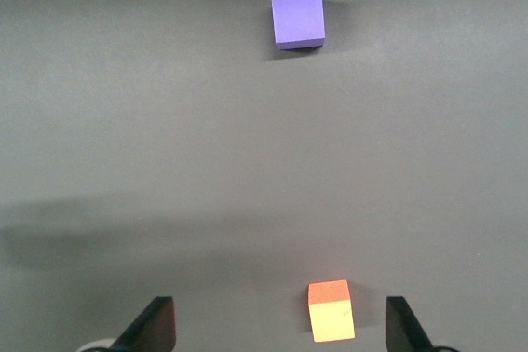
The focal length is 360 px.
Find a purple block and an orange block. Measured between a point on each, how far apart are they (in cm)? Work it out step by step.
Purple block: at (298, 18), depth ≈ 43.3 cm
Orange block: at (331, 312), depth ≈ 51.7 cm
Difference in the image plane ≈ 38.8 cm
Depth difference = 51.7 - 43.3 = 8.4 cm
Distance = √(difference in the image plane² + depth difference²) = √(38.8² + 8.4²) = 39.7 cm
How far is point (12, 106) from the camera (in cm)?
52.1
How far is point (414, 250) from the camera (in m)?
0.546
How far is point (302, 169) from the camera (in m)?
0.525
